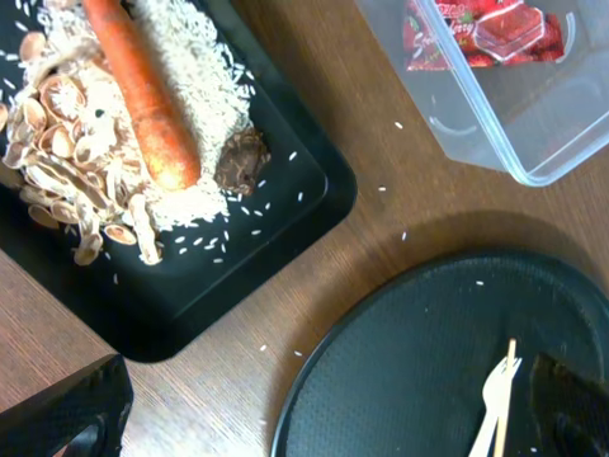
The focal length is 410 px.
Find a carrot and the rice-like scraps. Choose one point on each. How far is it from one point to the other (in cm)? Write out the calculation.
Carrot: pixel (145, 94), depth ≈ 23.6 cm
Rice-like scraps: pixel (201, 76), depth ≈ 26.2 cm
Difference across the image ≈ 3.1 cm
Depth difference = 26.2 − 23.6 = 2.6 cm
Straight-line distance = √(difference across the image² + depth difference²) = √(3.1² + 2.6²) = 4.0 cm
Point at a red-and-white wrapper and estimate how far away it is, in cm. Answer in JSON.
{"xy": [477, 29], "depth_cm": 30.2}
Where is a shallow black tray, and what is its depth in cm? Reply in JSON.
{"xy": [288, 217], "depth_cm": 30.3}
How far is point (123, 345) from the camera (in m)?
0.26
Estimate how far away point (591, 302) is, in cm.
38.7
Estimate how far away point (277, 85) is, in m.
0.27
